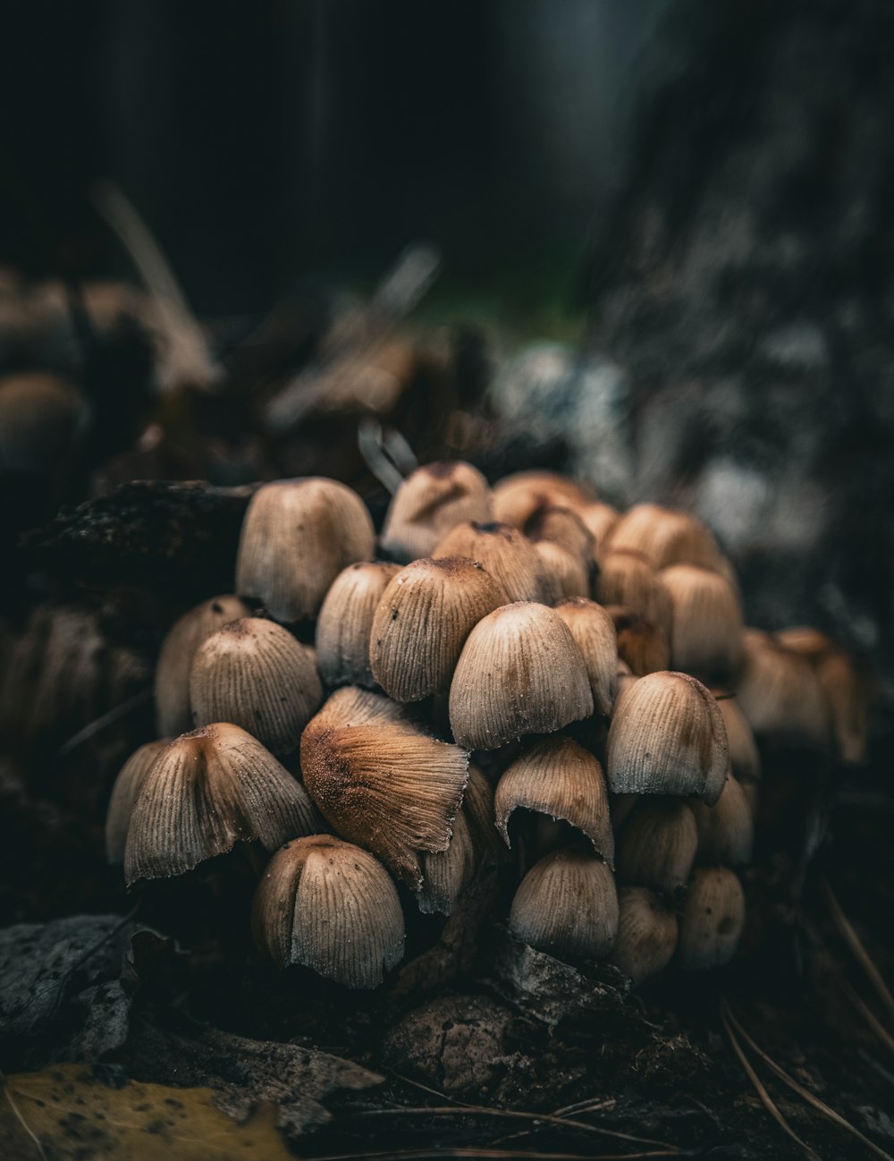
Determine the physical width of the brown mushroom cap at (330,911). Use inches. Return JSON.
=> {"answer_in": 1.0}
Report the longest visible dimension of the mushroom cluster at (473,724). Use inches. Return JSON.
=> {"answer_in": 4.8}
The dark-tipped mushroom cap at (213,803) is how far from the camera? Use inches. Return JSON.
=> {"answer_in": 7.1}
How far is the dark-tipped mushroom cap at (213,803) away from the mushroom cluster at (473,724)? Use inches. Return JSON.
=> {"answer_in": 1.7}
